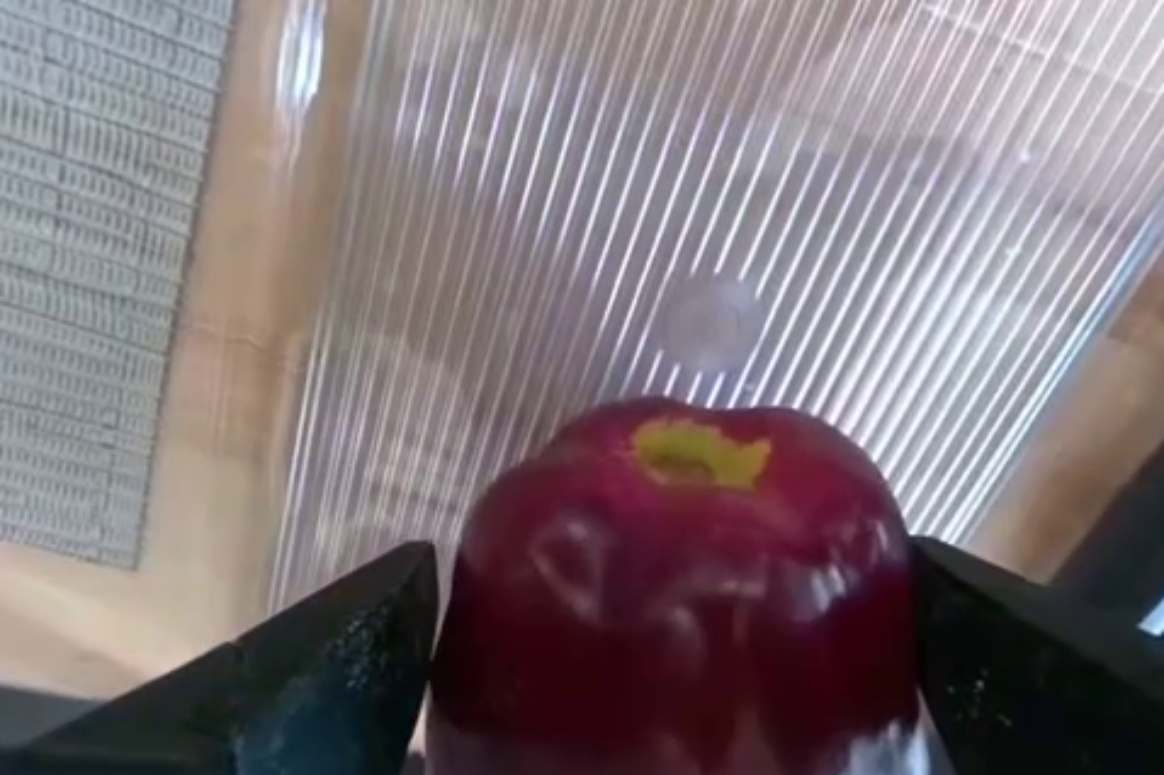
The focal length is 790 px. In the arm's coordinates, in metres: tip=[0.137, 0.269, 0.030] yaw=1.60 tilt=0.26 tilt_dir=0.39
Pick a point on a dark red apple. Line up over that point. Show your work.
Dark red apple: at (669, 618)
Where the gripper would land: (670, 567)
Error right in the image ~ -0.005 m
Error up in the image ~ 0.014 m (as if seen from straight overhead; perspective puts the point's pixel below the landing spot)
Image right, in the arm's axes = (cos(yaw), sin(yaw)) = (cos(1.60), sin(1.60)) = (-0.029, 1.000)
Image up, in the arm's axes = (-sin(yaw), cos(yaw)) = (-1.000, -0.029)
Move = error right * image right + error up * image up = -0.005 * (-0.029, 1.000) + 0.014 * (-1.000, -0.029) = (-0.014, -0.005) m
New position = tip + move = (0.137, 0.269) + (-0.014, -0.005) = (0.123, 0.264) m
Distance to move = sqrt((-0.014)**2 + (-0.005)**2) = 0.015 m
Lined up to begin with (within 0.02 m)? 0.015 < 0.02, so yes
